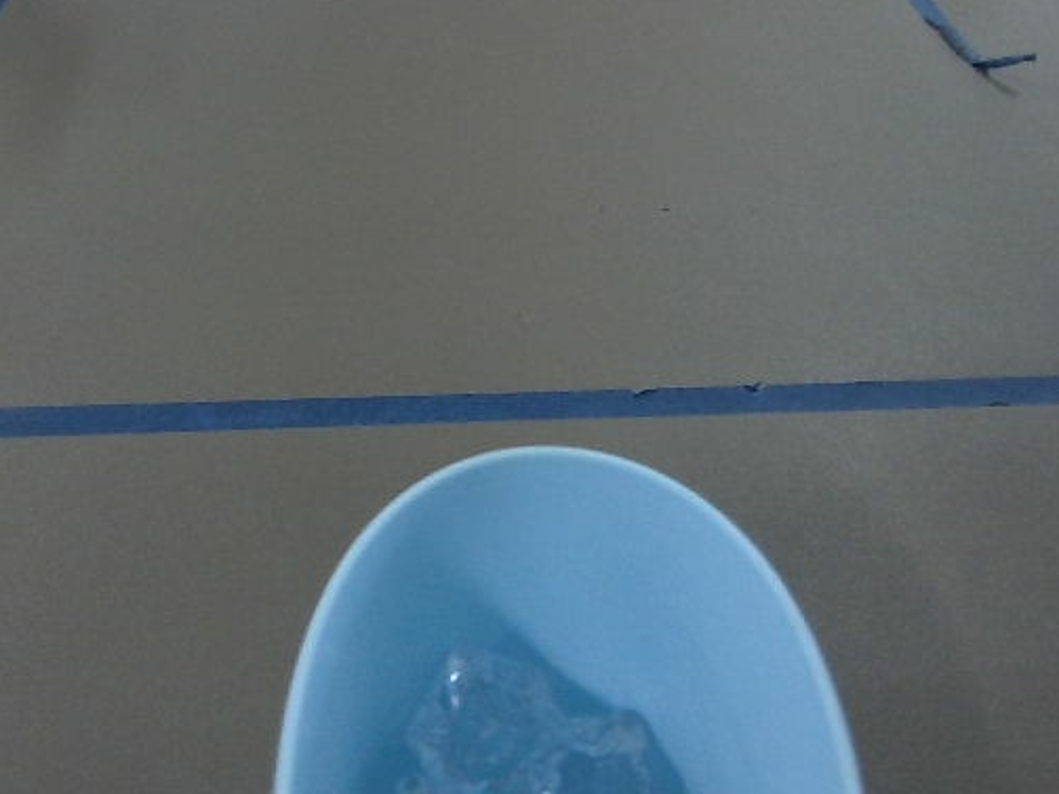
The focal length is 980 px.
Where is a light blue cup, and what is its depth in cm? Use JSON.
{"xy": [577, 557], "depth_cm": 18.1}
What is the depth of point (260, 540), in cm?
23.0
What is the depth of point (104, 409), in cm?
25.7
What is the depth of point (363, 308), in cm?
28.6
